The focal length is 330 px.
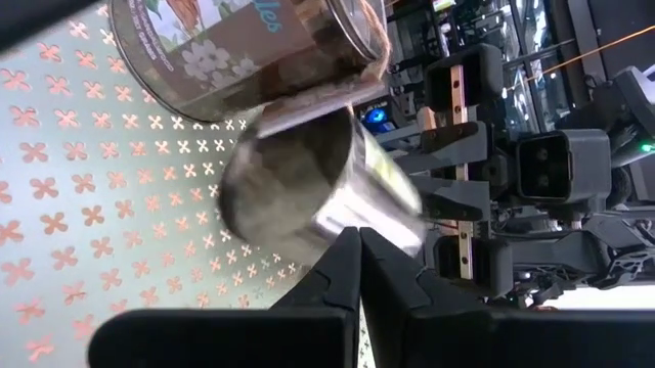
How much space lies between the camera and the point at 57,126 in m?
0.123

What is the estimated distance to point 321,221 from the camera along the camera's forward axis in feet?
0.544

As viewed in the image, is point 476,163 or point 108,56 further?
point 476,163

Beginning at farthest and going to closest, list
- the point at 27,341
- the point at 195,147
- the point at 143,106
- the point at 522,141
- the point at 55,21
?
the point at 522,141, the point at 195,147, the point at 143,106, the point at 55,21, the point at 27,341

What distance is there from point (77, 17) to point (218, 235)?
0.119 metres

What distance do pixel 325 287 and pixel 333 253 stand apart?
19 mm

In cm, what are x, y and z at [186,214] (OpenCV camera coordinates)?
(-7.4, 1.4, 17.0)

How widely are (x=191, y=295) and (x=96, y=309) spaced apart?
1.80 inches

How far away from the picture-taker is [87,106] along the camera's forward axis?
0.134 metres

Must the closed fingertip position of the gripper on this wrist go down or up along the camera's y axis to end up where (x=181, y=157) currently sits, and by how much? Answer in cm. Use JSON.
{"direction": "up", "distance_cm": 3.5}

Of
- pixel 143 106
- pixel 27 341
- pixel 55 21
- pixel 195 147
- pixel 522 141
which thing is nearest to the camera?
pixel 27 341

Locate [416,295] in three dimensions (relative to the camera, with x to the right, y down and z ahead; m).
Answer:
(0.016, 0.020, 0.063)

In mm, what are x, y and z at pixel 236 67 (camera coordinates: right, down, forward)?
(-41, -53, 147)

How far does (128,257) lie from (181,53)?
9.2cm

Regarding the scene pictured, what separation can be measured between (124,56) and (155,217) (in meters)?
0.077

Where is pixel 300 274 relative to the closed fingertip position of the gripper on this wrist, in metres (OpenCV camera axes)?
(-0.033, 0.049, 0.150)

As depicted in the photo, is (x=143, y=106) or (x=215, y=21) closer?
(x=215, y=21)

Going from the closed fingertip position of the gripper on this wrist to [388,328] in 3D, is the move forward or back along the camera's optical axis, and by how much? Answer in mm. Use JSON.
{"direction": "back", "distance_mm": 38}

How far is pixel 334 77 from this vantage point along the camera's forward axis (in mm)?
151

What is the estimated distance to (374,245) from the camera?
0.294 feet

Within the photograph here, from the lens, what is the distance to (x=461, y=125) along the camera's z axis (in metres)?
0.249

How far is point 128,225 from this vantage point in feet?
0.462

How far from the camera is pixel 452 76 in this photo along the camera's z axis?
0.259 m

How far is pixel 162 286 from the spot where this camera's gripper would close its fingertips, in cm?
10.1

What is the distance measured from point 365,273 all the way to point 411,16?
13.827 ft

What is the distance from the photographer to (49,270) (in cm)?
11.3

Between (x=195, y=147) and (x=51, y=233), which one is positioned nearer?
(x=51, y=233)
